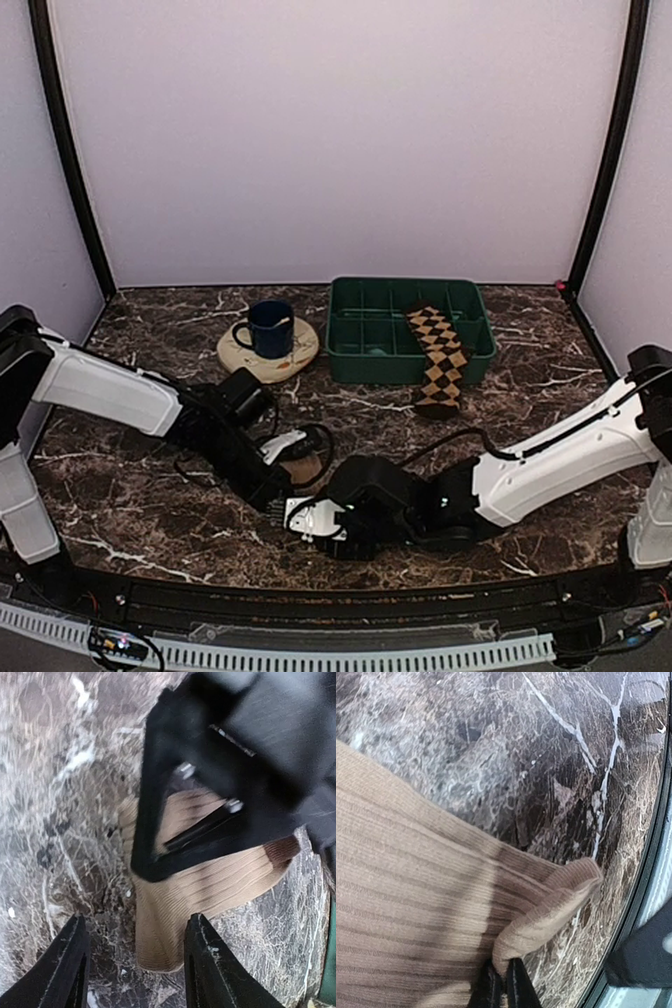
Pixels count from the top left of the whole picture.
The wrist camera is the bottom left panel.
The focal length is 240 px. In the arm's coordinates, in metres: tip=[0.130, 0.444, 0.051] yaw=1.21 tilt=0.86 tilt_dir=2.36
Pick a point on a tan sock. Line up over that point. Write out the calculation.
Tan sock: pixel (196, 896)
Spot straight below the gripper: (109, 950)
Error right in the picture ≈ 0.058 m
Error up in the picture ≈ 0.031 m
Picture right, in the arm's axes = (cos(yaw), sin(yaw)) = (cos(1.21), sin(1.21)) = (0.353, 0.936)
Picture up, in the arm's axes = (-sin(yaw), cos(yaw)) = (-0.936, 0.353)
Move = error right * picture right + error up * picture up = 0.058 * (0.353, 0.936) + 0.031 * (-0.936, 0.353) = (-0.009, 0.065) m
New position = tip + move = (0.130, 0.444) + (-0.009, 0.065) = (0.121, 0.509) m
Length of the move = sqrt((-0.009)^2 + 0.065^2) = 0.066 m
Lined up before the move (within 0.02 m)? 0.066 >= 0.02, so no
